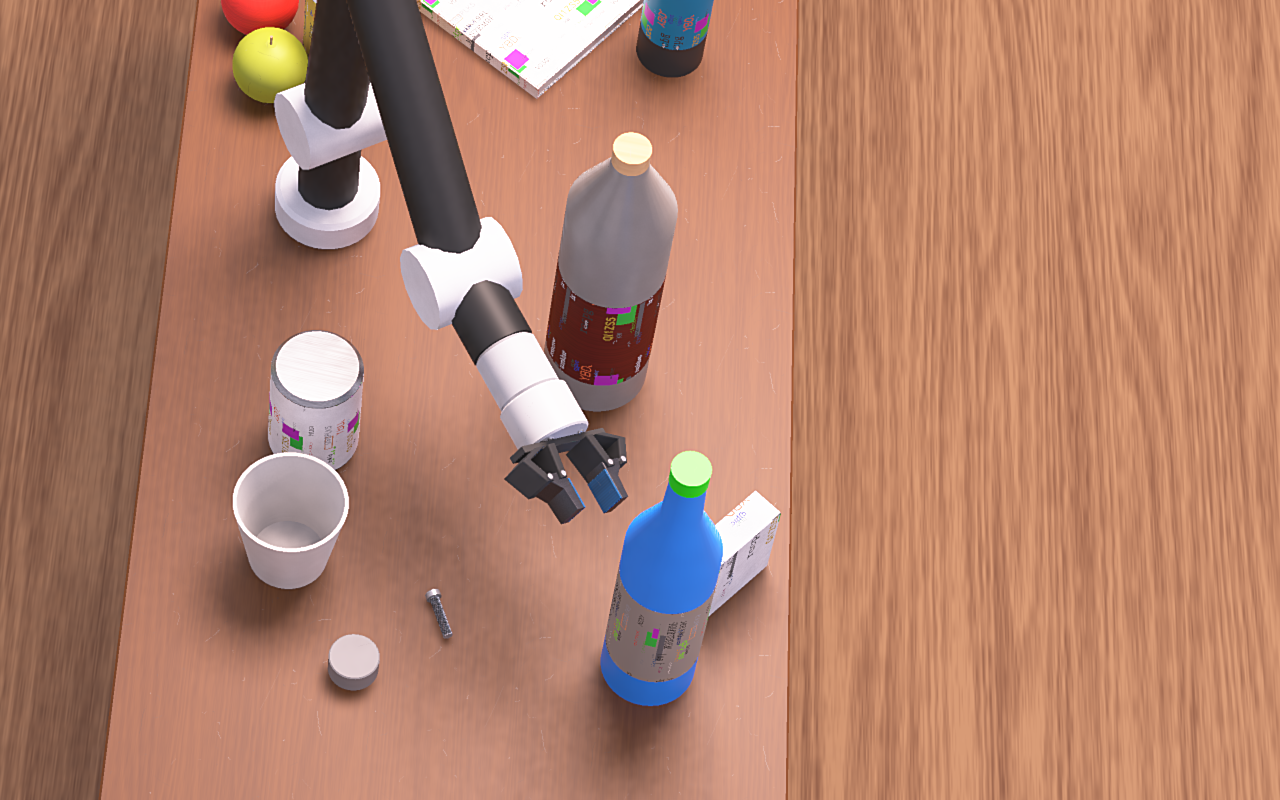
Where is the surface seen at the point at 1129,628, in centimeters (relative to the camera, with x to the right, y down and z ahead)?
(52.7, 24.6, 406.3)

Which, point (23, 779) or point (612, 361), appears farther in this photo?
point (23, 779)

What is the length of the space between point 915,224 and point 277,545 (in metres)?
1.459

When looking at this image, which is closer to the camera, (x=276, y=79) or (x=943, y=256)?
(x=276, y=79)

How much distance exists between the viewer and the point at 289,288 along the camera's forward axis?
3.171m

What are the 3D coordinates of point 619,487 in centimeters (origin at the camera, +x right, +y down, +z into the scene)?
(-1.6, 6.7, 290.1)

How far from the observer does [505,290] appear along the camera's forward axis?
292.7 centimetres

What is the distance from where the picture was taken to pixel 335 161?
3117 millimetres

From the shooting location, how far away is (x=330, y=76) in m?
3.007

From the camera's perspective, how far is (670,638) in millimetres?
2902

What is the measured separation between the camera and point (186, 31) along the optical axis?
4.358 meters

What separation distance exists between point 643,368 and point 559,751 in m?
0.347

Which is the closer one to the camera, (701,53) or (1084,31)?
(701,53)

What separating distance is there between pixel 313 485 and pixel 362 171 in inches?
12.84

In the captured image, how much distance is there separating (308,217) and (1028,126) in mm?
1454

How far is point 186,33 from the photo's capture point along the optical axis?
14.294 feet

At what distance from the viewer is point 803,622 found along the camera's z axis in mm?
4024
